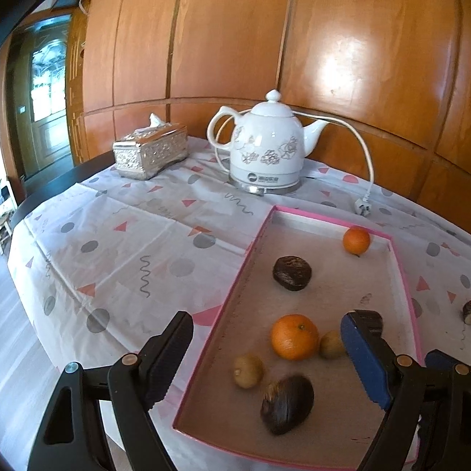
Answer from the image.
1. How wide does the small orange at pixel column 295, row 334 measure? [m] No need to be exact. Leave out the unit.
0.04
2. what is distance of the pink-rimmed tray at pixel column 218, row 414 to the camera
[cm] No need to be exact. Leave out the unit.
13
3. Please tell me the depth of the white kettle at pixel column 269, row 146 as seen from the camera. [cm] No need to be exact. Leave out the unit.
36
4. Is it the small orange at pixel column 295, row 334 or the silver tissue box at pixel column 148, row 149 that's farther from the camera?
silver tissue box
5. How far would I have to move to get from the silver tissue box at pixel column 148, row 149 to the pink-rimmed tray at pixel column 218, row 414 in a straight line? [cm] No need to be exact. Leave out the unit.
49
